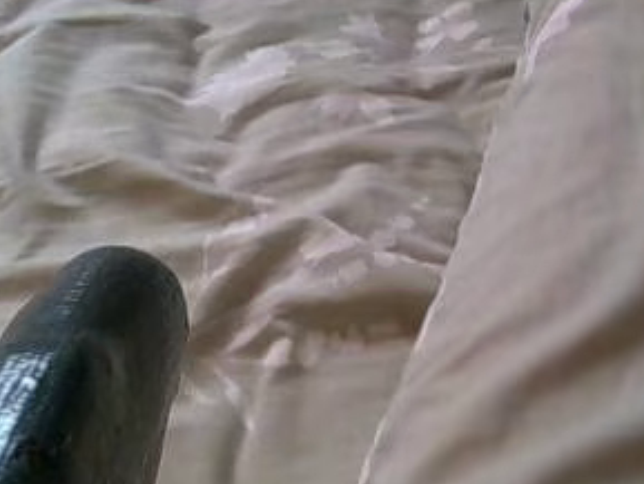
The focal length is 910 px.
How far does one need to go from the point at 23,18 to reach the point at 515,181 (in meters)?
0.370

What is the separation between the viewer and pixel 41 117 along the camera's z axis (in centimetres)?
52.1

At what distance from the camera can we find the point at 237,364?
0.403 m

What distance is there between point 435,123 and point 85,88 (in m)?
0.206

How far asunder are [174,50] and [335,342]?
24.5 centimetres

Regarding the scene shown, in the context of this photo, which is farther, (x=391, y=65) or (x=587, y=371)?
(x=391, y=65)

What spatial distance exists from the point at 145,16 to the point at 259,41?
7.6 cm

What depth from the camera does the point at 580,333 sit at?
0.273 m

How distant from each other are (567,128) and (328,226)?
13.6 cm

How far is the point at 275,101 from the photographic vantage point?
1.738 feet

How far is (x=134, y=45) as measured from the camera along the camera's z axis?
0.565 m

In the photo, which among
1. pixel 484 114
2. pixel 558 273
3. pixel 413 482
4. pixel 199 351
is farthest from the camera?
pixel 484 114

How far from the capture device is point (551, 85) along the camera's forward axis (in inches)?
15.34

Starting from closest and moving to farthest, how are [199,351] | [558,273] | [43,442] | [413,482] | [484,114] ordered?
[43,442]
[413,482]
[558,273]
[199,351]
[484,114]

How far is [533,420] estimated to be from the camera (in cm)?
25.5

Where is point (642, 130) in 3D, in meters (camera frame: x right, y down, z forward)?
(0.122, -0.042, 0.338)

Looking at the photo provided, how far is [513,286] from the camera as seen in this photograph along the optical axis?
30.1 cm

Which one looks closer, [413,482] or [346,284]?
[413,482]

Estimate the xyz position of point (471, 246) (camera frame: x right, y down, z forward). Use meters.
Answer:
(0.058, 0.002, 0.350)

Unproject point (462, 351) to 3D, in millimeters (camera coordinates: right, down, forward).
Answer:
(46, 36, 292)

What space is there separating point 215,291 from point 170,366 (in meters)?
0.326

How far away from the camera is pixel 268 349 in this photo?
1.334 feet

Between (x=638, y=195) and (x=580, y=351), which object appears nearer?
(x=580, y=351)
